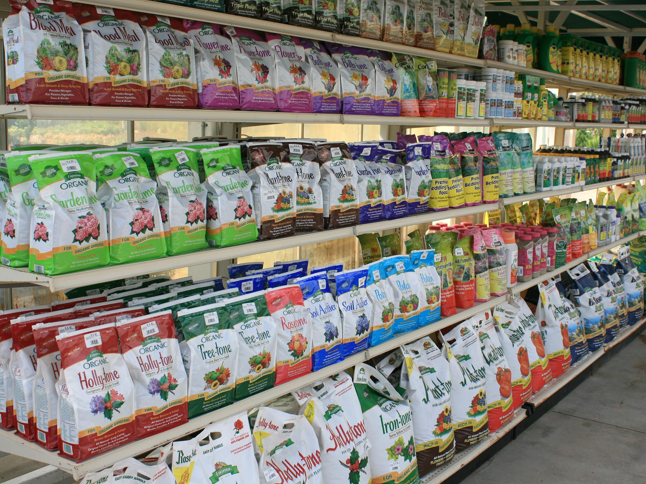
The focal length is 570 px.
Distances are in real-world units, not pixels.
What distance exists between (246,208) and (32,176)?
734 millimetres

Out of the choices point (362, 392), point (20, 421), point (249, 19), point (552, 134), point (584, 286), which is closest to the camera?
point (20, 421)

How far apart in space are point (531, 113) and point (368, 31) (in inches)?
73.2

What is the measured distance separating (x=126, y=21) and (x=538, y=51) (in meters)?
3.40

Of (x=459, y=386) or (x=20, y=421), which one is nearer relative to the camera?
(x=20, y=421)

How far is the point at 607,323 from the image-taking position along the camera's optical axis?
4.79 metres

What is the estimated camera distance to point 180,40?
1.98 metres

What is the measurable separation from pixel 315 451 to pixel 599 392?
9.86 ft

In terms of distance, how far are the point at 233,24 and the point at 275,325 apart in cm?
112

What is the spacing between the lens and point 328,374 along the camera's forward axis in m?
2.38

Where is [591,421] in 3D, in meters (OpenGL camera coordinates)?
(1.84, -1.23, -3.87)

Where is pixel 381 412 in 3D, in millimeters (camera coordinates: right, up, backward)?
(265, -771, -2562)

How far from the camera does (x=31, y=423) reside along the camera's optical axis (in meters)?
1.75

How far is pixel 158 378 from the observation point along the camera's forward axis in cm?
179

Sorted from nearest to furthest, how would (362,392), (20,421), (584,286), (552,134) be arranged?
(20,421), (362,392), (584,286), (552,134)

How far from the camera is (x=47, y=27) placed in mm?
1642

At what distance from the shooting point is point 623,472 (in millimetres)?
3268

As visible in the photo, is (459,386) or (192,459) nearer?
(192,459)

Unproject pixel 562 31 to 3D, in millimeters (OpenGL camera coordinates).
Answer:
(3397, 2983, -8012)

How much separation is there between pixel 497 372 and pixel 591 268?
6.96 ft

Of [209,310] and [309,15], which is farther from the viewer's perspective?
[309,15]

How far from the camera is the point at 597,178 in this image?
4904mm

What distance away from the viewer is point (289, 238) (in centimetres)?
228
